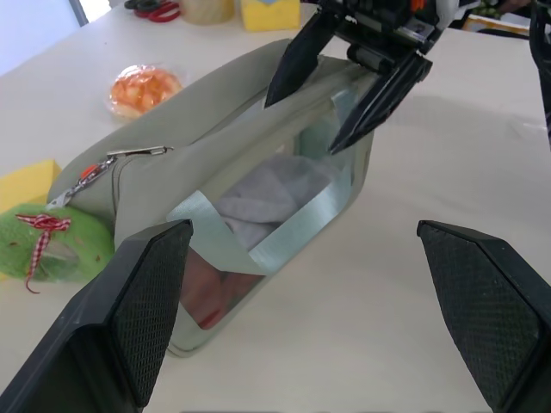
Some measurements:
estimated depth of the green plush keychain at pixel 53,243 ... 187 millimetres
the orange wrapped snack at pixel 141,89 vs the yellow sponge wedge at pixel 25,183 nearer camera ... The yellow sponge wedge
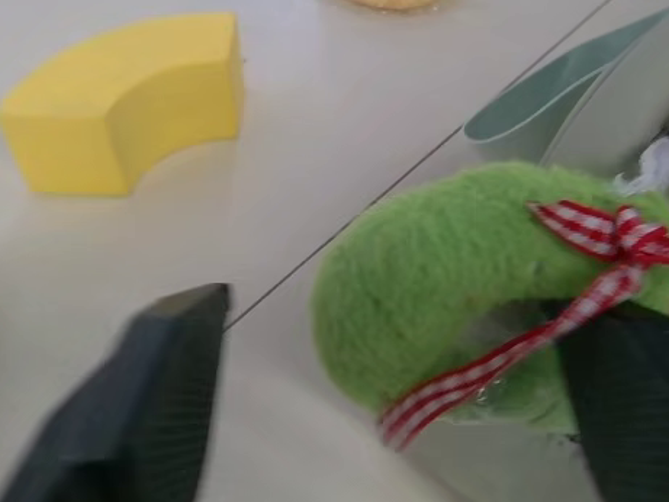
estimated depth of the green plush keychain at pixel 497,276 ... 85 millimetres
pixel 353,183 vs pixel 434,199 nearer camera ... Pixel 434,199
